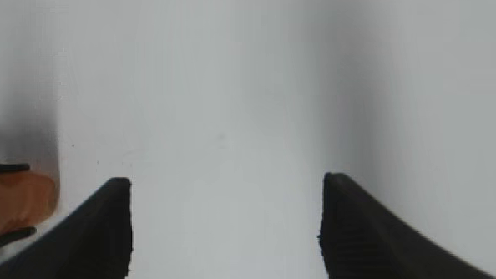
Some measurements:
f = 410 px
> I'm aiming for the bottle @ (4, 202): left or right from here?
left
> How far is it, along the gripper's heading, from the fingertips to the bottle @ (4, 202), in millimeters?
203
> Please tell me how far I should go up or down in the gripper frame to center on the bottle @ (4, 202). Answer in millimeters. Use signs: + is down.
140
